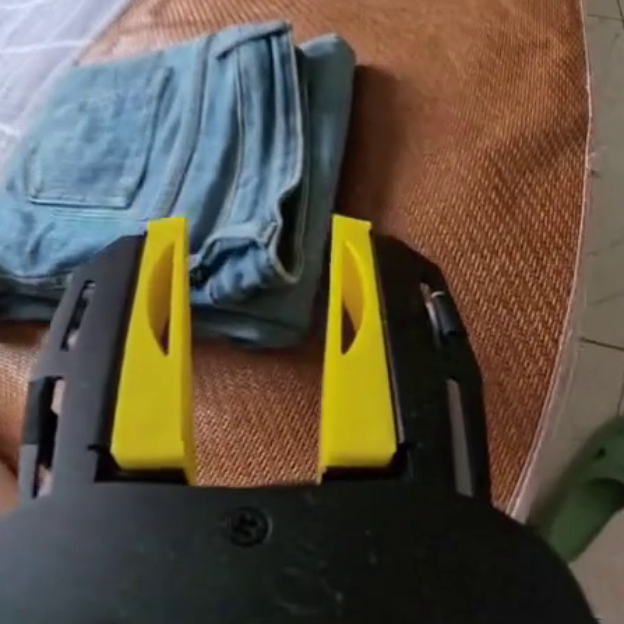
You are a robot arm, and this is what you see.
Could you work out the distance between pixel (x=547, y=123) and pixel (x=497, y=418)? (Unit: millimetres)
222 mm.
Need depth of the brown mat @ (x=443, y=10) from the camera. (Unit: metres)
0.304 m.
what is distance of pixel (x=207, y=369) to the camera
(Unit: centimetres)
27.2 cm.
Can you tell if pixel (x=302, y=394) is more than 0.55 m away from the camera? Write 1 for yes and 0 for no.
0
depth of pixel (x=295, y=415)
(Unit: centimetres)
25.1 cm.
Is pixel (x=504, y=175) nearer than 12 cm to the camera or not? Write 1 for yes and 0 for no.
0
